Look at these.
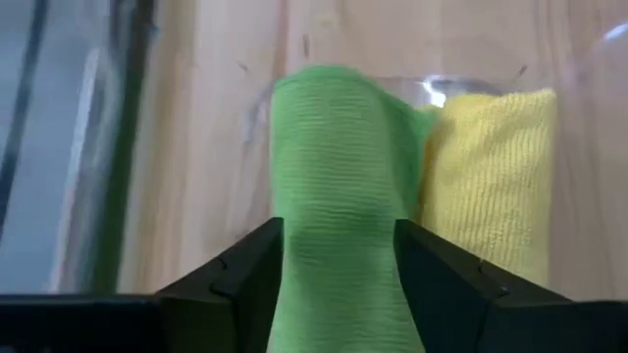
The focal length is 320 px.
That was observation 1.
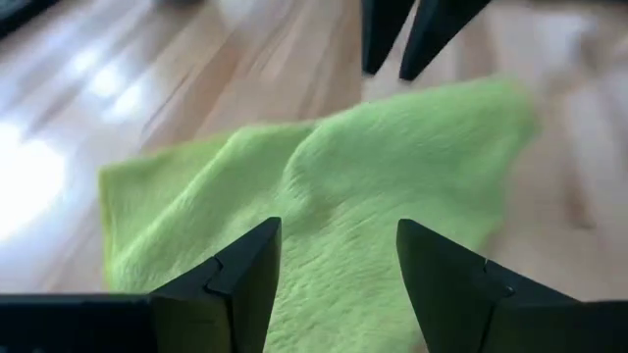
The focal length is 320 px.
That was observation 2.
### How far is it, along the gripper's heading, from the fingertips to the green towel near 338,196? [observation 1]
0.7 cm

